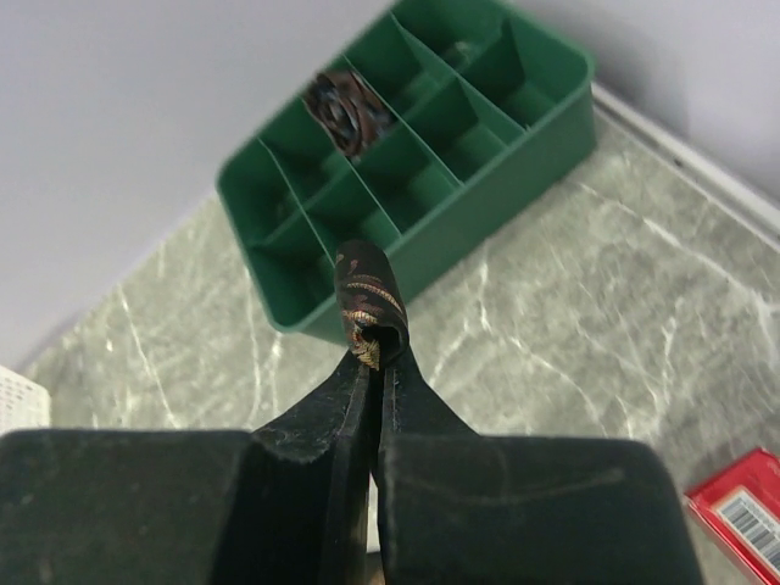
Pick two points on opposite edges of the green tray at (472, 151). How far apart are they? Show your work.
True size ≈ 30.2 cm
Opposite edges: (253, 278), (549, 31)
Size in the image = √((549 − 253)² + (278 − 31)²) = 386 px
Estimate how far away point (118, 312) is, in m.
0.64
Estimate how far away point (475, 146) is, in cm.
44.7
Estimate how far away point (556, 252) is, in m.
0.38
